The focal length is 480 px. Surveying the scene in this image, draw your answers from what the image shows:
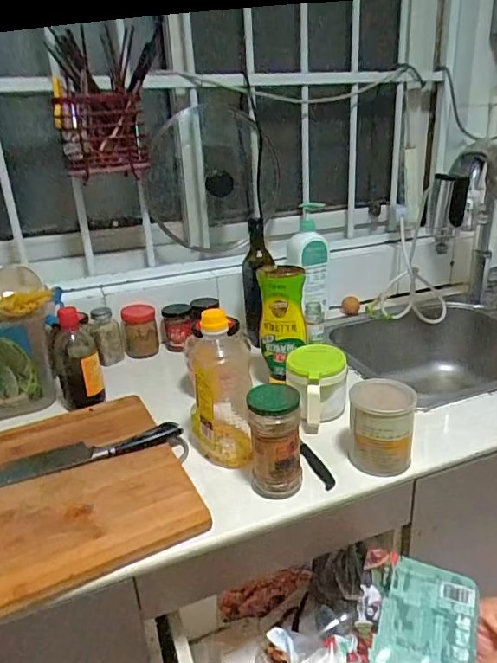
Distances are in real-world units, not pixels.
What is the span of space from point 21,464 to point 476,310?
42.03 inches

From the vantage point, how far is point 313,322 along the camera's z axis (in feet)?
3.13

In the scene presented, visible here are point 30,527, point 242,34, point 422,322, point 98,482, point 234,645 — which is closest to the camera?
point 30,527

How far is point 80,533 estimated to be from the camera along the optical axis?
1.833 feet

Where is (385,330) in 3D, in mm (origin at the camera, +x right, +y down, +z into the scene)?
(335, -3, 1180)

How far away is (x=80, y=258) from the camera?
3.505 ft

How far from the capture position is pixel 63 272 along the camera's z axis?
1.05 metres

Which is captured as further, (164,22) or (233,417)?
(164,22)

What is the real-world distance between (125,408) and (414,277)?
31.30 inches

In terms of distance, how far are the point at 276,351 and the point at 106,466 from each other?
33.4 centimetres

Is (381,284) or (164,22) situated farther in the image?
(381,284)

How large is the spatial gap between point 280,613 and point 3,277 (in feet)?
2.68

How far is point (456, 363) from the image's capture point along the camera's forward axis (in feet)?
4.03

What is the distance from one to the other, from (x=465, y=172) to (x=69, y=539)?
0.96 m

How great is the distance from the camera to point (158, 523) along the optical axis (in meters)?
0.57

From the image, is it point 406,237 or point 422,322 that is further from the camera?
point 406,237

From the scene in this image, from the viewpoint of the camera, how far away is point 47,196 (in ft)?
3.40

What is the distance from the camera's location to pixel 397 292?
4.325 ft

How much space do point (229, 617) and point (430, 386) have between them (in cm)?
73.0

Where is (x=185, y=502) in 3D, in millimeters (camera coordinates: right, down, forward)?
(-77, 211, 596)

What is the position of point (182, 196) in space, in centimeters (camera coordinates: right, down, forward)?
(-15.8, -32.1, 115.2)

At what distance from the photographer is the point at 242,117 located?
1067 millimetres

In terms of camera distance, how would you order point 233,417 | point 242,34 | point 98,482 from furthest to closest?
point 242,34 > point 233,417 > point 98,482
